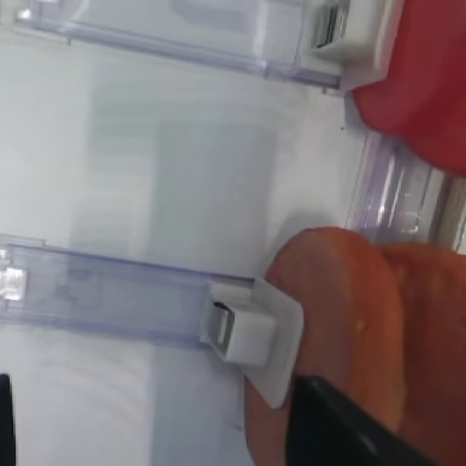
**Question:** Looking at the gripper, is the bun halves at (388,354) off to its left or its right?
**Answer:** Right!

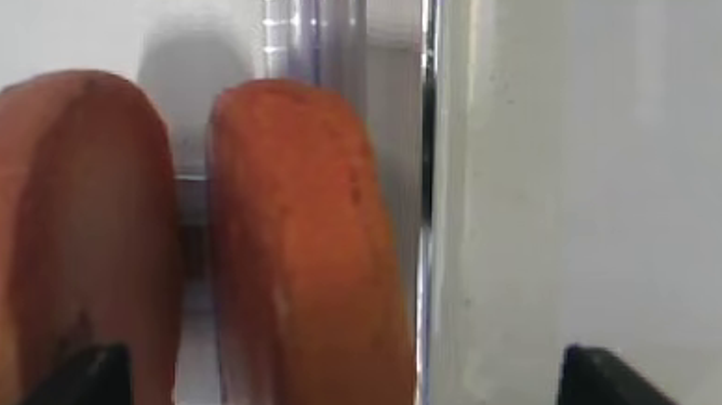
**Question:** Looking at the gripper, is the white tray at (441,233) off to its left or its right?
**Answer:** Right!

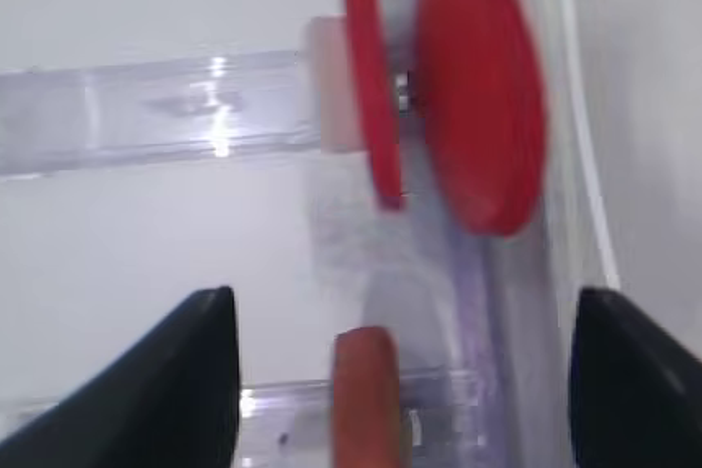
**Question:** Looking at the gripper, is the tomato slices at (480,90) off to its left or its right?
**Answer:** Right!

